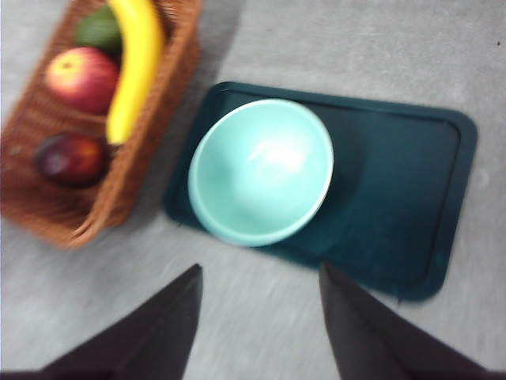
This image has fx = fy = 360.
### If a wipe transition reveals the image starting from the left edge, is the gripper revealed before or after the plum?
After

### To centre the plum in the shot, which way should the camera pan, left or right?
Left

